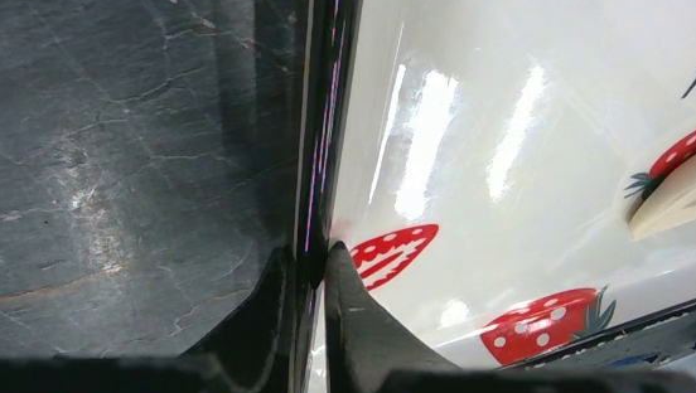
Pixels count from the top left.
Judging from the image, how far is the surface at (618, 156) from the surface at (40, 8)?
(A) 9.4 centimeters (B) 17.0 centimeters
(B)

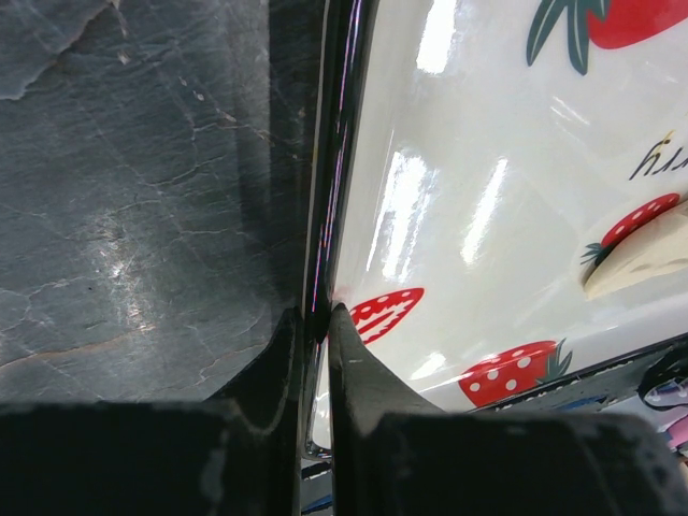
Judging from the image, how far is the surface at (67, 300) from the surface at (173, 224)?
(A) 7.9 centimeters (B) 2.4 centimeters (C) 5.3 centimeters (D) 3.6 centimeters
(D)

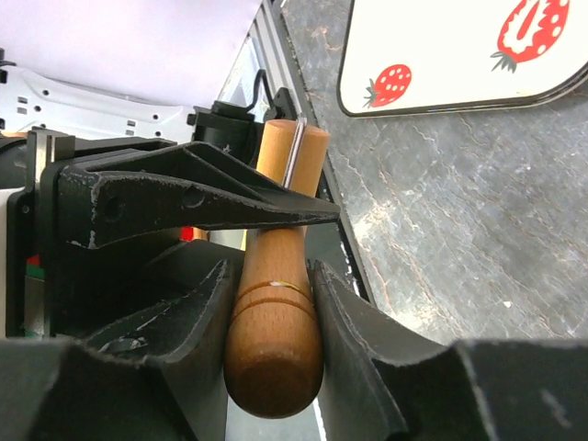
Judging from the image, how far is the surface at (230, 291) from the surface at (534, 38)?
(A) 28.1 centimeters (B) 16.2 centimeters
(A)

